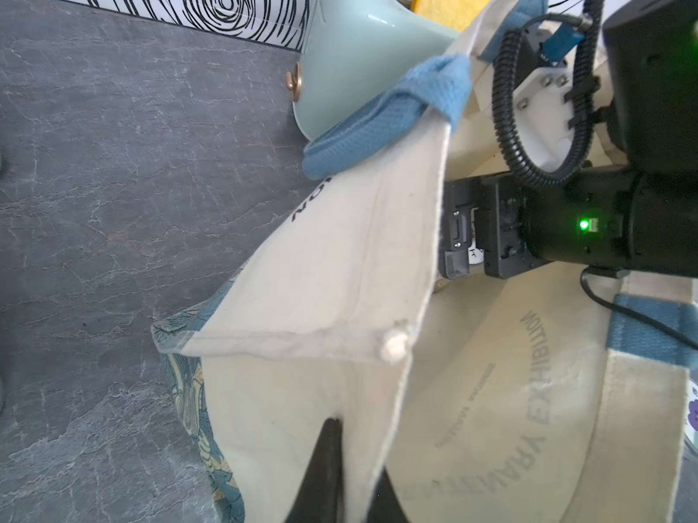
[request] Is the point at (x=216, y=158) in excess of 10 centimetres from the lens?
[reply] yes
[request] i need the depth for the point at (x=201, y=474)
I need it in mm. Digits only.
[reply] 225
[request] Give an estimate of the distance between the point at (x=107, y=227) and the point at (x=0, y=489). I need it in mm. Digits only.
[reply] 188
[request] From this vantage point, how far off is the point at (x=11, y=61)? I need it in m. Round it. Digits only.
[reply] 0.29
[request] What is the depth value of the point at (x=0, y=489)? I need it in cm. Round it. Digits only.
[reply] 19
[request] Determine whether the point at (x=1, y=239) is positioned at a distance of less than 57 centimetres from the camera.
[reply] yes
